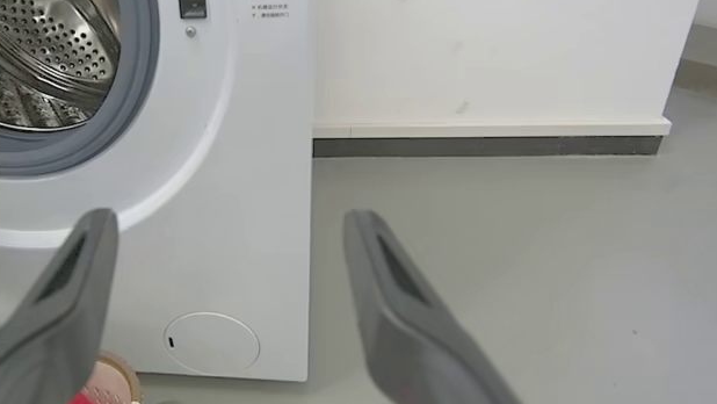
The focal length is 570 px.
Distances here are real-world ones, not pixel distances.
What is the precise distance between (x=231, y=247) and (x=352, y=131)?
0.648 m

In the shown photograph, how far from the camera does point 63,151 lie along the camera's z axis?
1.700 ft

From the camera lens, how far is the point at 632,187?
1.171 meters

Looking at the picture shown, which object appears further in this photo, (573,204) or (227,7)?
(573,204)

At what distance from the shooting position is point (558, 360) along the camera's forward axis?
0.816 m

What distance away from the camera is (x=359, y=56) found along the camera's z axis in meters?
1.097

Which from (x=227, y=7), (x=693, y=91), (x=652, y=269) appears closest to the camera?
(x=227, y=7)

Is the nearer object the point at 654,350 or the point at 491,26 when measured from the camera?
the point at 654,350

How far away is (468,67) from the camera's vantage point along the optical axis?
1.128 metres

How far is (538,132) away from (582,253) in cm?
29.6

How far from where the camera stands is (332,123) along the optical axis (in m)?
1.168

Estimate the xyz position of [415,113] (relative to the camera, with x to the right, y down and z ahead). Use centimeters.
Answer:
(10.4, -17.4, 117.1)

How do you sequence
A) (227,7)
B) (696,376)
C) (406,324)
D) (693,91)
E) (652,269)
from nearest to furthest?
1. (406,324)
2. (227,7)
3. (696,376)
4. (652,269)
5. (693,91)

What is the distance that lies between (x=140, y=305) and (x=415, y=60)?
2.335 feet

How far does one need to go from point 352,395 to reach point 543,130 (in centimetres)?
69.8

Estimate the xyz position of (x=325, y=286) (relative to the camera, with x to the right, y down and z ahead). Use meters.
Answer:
(-0.053, 0.128, 0.892)

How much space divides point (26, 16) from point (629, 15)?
100.8cm

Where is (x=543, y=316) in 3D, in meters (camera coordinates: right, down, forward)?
(0.249, 0.159, 0.879)

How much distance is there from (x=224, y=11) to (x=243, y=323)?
34.8 cm

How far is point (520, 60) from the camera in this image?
3.708ft

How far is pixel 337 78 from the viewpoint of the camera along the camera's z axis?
1118 millimetres

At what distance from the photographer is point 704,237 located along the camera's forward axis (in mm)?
1056
